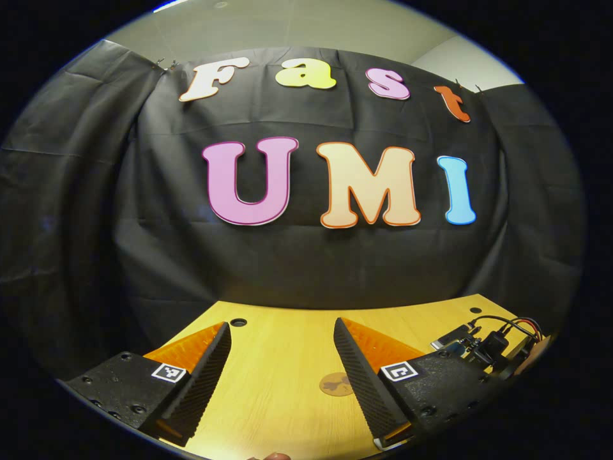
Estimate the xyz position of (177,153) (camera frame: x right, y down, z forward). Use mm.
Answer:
(-451, -319, 576)

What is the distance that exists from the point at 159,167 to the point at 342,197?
0.658m

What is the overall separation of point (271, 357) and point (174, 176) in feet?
2.291

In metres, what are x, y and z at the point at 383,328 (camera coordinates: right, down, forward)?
(0.241, 0.330, 0.522)

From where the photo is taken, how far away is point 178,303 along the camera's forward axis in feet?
1.988

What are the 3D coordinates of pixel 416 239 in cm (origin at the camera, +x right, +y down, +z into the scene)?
(37.4, 3.3, 62.6)

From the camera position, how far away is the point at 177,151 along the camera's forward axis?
57.6 cm

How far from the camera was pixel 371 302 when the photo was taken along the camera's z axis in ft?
2.160

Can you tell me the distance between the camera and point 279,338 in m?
0.471

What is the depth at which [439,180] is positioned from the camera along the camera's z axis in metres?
0.604

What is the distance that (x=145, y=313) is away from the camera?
57.9cm

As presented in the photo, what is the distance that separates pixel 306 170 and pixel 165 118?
2.091 feet

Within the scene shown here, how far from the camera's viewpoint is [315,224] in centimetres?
62.1

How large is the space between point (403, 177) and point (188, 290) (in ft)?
2.836

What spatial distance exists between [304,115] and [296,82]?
21.6 cm

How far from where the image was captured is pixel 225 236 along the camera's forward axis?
2.028ft

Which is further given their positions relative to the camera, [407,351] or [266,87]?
[266,87]

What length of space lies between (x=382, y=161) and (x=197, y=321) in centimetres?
80.9

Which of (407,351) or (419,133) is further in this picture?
(419,133)

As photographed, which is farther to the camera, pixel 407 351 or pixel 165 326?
pixel 165 326

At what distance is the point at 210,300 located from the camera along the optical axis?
644 mm
